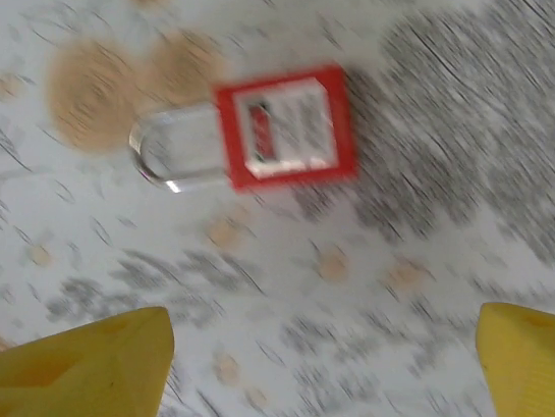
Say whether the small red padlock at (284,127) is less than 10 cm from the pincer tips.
Yes
